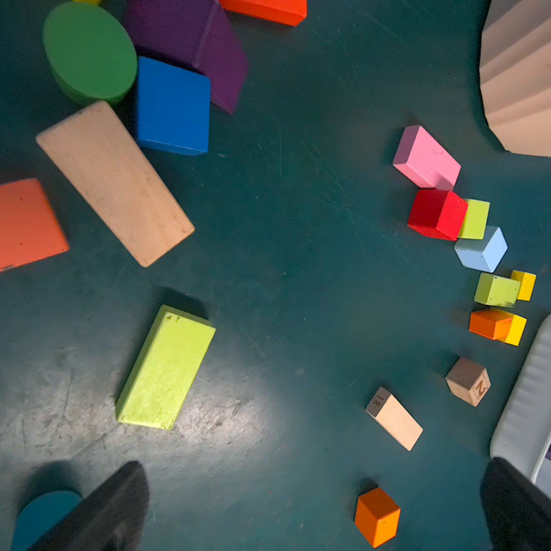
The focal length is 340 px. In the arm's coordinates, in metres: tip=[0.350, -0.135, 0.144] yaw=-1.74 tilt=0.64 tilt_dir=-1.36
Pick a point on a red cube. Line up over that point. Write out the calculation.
Red cube: pixel (439, 209)
Going straight down, the gripper lands at: (196, 328)
Offset right in the picture ≈ 0.182 m
Offset up in the picture ≈ 0.053 m
Picture right, in the arm's axes = (cos(yaw), sin(yaw)) = (cos(-1.74), sin(-1.74)) = (-0.168, -0.986)
Picture up, in the arm's axes = (-sin(yaw), cos(yaw)) = (0.986, -0.168)
Move = offset right × picture right + offset up × picture up = 0.182 × (-0.168, -0.986) + 0.053 × (0.986, -0.168) = (0.022, -0.188) m
New position = tip + move = (0.350, -0.135) + (0.022, -0.188) = (0.372, -0.323) m
Length of the move = √(0.022² + (-0.188)²) = 0.189 m
Lined up to begin with (within 0.02 m)? 0.189 ≥ 0.02, so no
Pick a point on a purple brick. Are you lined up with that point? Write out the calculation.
Purple brick: pixel (177, 24)
Going straight down, the gripper lands at: (196, 328)
Offset right in the picture ≈ 0.002 m
Offset up in the picture ≈ 0.135 m
Picture right, in the arm's axes = (cos(yaw), sin(yaw)) = (cos(-1.74), sin(-1.74)) = (-0.168, -0.986)
Picture up, in the arm's axes = (-sin(yaw), cos(yaw)) = (0.986, -0.168)
Move = offset right × picture right + offset up × picture up = 0.002 × (-0.168, -0.986) + 0.135 × (0.986, -0.168) = (0.133, -0.025) m
New position = tip + move = (0.350, -0.135) + (0.133, -0.025) = (0.483, -0.160) m
Length of the move = √(0.133² + (-0.025)²) = 0.135 m
Lined up (within 0.02 m)? 0.135 ≥ 0.02, so no
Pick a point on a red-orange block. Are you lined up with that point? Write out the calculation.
Red-orange block: pixel (5, 215)
Going straight down, the gripper lands at: (196, 328)
Offset right in the picture ≈ -0.068 m
Offset up in the picture ≈ 0.061 m
Picture right, in the arm's axes = (cos(yaw), sin(yaw)) = (cos(-1.74), sin(-1.74)) = (-0.168, -0.986)
Picture up, in the arm's axes = (-sin(yaw), cos(yaw)) = (0.986, -0.168)
Move = offset right × picture right + offset up × picture up = -0.068 × (-0.168, -0.986) + 0.061 × (0.986, -0.168) = (0.072, 0.057) m
New position = tip + move = (0.350, -0.135) + (0.072, 0.057) = (0.422, -0.078) m
Length of the move = √(0.072² + 0.057²) = 0.092 m
Lined up (within 0.02 m)? 0.092 ≥ 0.02, so no
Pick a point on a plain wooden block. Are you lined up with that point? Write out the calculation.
Plain wooden block: pixel (90, 146)
Going straight down, the gripper lands at: (196, 328)
Offset right in the picture ≈ -0.037 m
Offset up in the picture ≈ 0.086 m
Picture right, in the arm's axes = (cos(yaw), sin(yaw)) = (cos(-1.74), sin(-1.74)) = (-0.168, -0.986)
Picture up, in the arm's axes = (-sin(yaw), cos(yaw)) = (0.986, -0.168)
Move = offset right × picture right + offset up × picture up = -0.037 × (-0.168, -0.986) + 0.086 × (0.986, -0.168) = (0.091, 0.022) m
New position = tip + move = (0.350, -0.135) + (0.091, 0.022) = (0.441, -0.113) m
Length of the move = √(0.091² + 0.022²) = 0.094 m
Lined up (within 0.02 m)? 0.094 ≥ 0.02, so no
